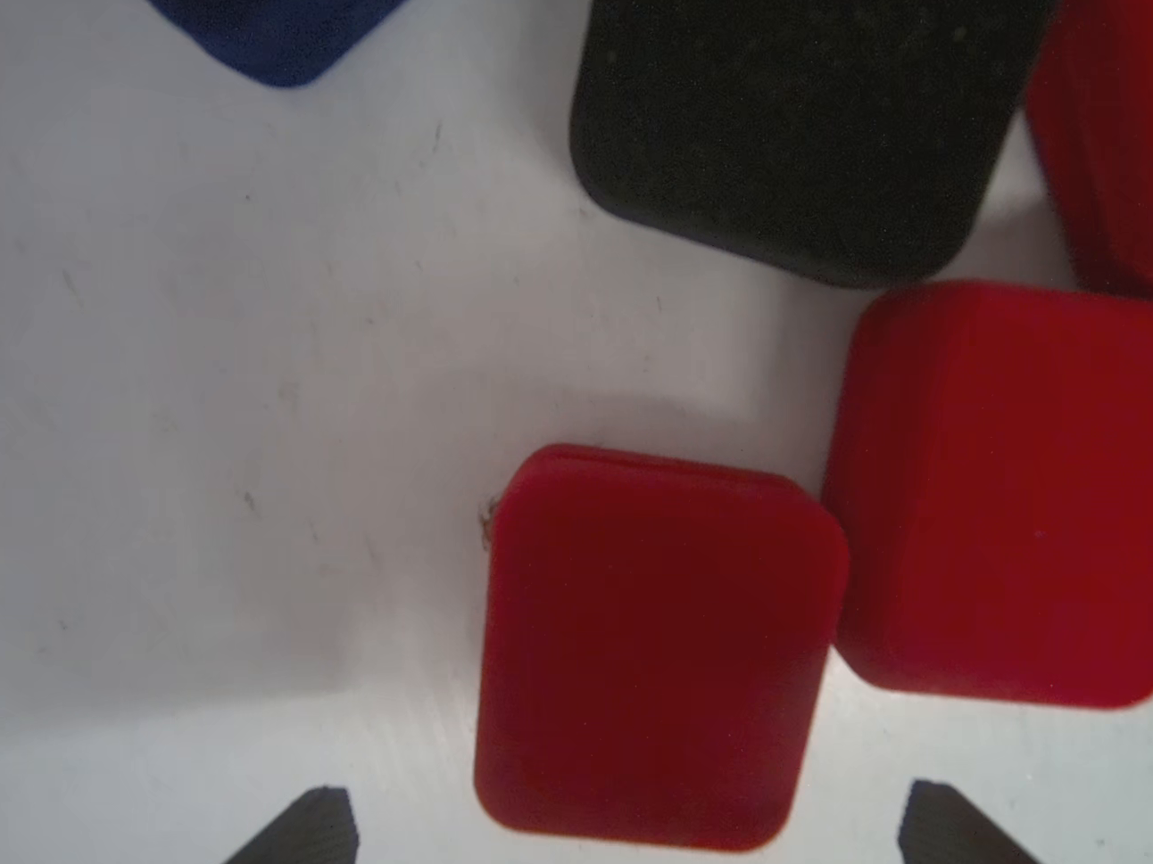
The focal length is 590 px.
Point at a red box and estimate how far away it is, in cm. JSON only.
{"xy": [1044, 437], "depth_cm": 8.9}
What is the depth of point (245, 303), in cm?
10.2
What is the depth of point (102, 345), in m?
0.10
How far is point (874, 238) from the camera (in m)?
0.08
